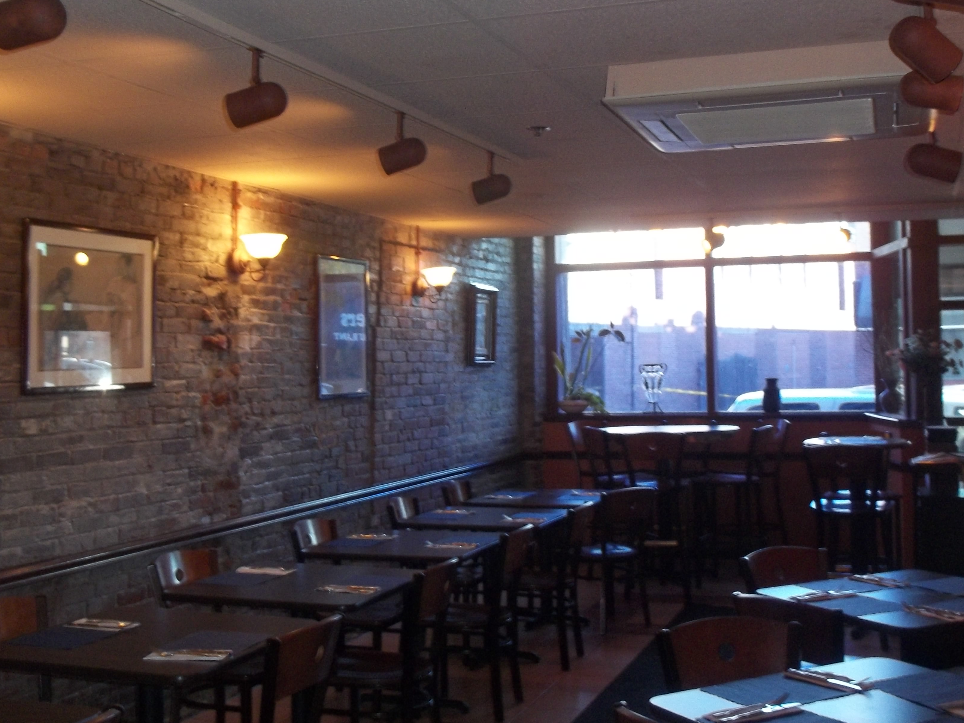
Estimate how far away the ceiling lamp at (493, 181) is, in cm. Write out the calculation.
Endpoints: (488, 152), (511, 189)
Real size ~ 17.9 cm
Size in the image = sqrt((511 - 488)**2 + (189 - 152)**2) = 44 px
Focal length ~ 1220 px
Depth = focal length * real size / size in the image = 1220 * 17.9 / 44 = 496.3 cm
